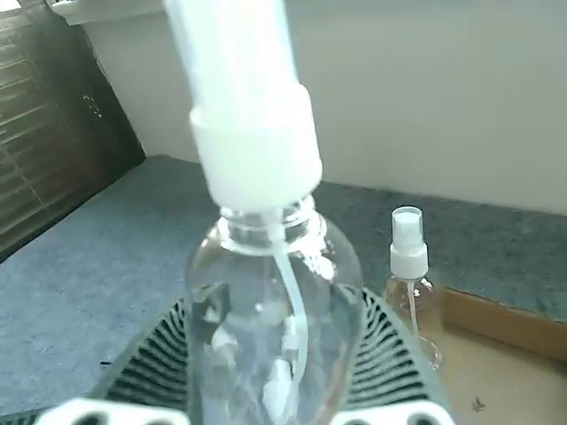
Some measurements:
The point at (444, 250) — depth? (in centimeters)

39.9

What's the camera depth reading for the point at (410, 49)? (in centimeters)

38.6

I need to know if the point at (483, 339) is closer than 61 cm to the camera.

yes

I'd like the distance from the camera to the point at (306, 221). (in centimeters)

8.7

